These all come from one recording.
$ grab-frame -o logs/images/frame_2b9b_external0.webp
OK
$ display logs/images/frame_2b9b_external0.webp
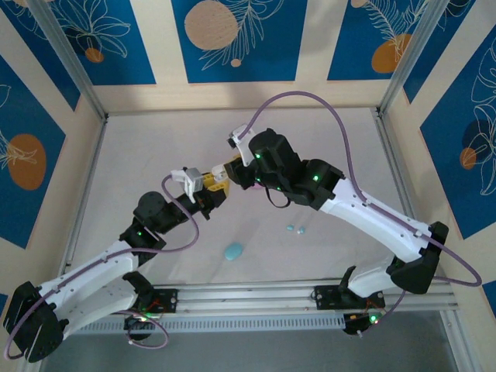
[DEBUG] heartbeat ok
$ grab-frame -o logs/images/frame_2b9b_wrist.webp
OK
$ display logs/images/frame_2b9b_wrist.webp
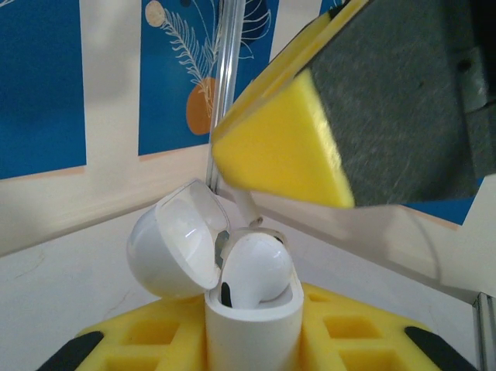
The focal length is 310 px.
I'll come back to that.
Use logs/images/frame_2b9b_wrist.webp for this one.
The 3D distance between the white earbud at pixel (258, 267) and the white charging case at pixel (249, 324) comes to 12 millimetres.
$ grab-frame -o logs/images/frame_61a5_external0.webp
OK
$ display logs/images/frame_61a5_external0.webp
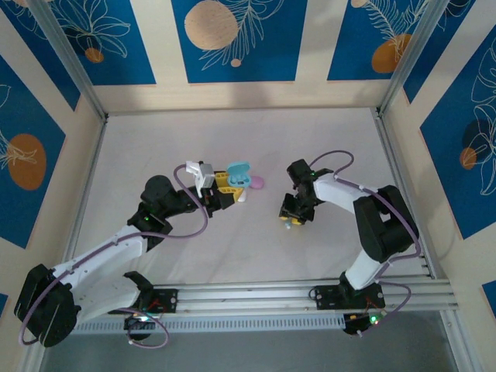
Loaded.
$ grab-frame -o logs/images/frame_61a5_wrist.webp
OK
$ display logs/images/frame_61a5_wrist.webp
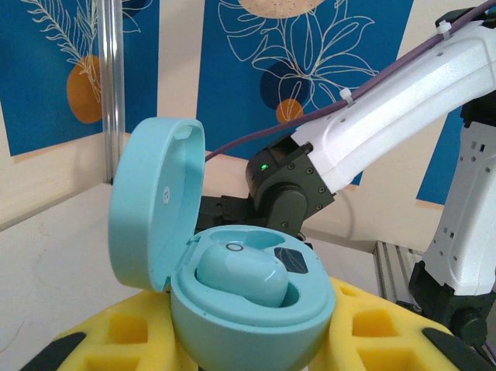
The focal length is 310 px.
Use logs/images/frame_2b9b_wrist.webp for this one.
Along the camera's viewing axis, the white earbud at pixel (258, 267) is 64 millimetres out.
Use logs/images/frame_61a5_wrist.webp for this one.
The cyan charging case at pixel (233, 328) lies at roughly 57 millimetres from the camera.
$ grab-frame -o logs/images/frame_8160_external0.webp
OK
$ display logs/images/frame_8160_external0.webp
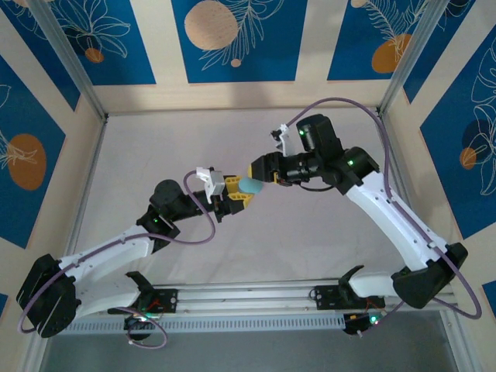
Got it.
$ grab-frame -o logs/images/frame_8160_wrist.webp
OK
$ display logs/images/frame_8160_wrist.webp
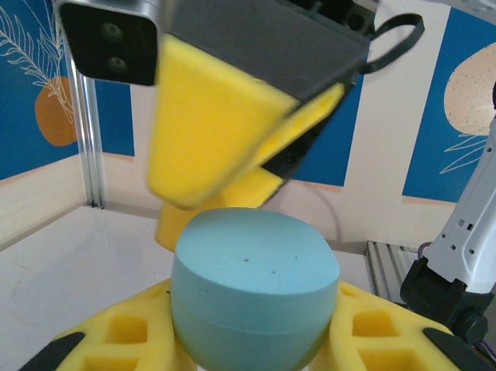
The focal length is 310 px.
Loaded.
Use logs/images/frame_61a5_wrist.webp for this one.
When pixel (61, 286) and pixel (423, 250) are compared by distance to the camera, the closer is pixel (61, 286).
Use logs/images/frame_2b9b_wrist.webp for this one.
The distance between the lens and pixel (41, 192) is 564 millimetres.
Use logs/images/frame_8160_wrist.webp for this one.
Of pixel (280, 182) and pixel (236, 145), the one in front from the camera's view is pixel (236, 145).
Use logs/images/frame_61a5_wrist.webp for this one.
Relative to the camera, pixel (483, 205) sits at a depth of 310 millimetres.
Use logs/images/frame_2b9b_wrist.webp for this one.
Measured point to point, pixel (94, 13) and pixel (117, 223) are 415 millimetres apart.
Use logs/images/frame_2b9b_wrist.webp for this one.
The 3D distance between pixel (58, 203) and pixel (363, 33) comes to 674 millimetres.
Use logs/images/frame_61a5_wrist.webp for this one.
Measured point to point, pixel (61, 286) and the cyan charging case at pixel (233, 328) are 523 millimetres apart.
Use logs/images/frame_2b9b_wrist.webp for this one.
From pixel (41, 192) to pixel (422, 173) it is 653 millimetres.
